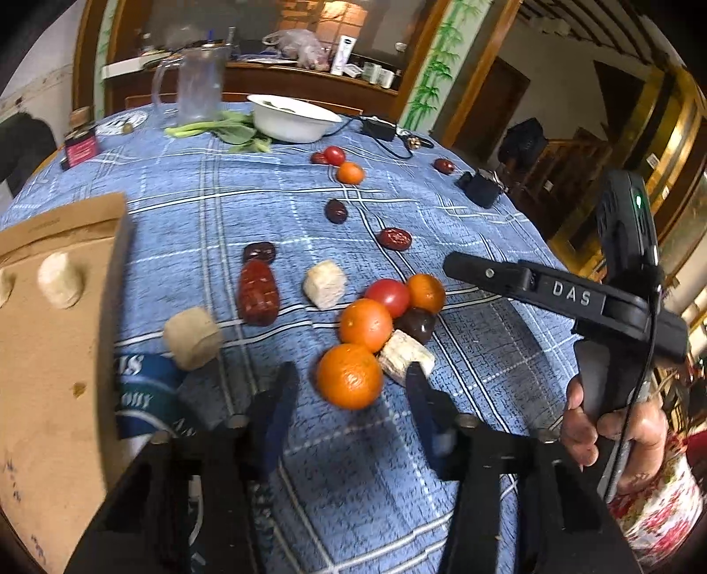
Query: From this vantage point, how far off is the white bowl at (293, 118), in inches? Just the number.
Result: 12.1
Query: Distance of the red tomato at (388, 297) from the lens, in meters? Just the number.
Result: 0.179
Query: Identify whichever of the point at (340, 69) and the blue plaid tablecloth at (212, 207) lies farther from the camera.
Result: point at (340, 69)
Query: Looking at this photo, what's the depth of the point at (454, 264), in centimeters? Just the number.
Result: 17.3
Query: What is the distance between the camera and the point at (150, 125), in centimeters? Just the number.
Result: 31.2
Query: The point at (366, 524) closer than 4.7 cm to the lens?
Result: nope
